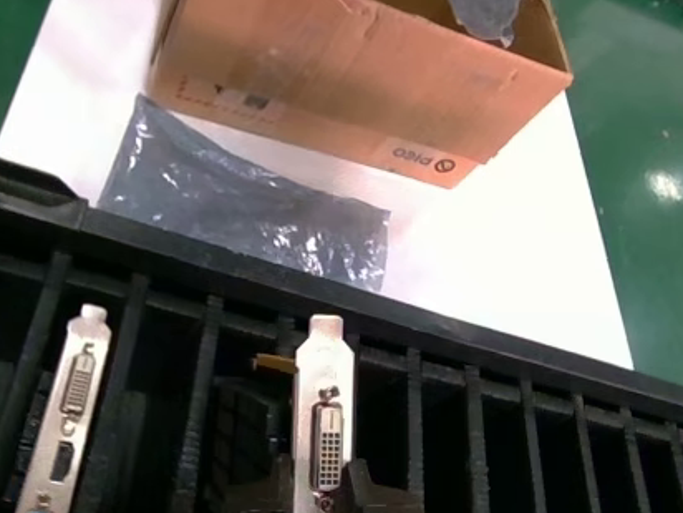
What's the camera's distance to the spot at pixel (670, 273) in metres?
Close to 2.094 meters.

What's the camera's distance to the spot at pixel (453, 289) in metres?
Close to 0.593 meters.

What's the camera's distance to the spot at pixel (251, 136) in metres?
Close to 0.568 meters.

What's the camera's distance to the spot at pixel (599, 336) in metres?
Close to 0.655 meters.

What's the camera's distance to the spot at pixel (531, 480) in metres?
Close to 0.376 meters.

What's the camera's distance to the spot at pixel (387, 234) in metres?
Close to 0.568 meters.

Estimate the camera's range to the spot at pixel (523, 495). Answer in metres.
Close to 0.376 meters.

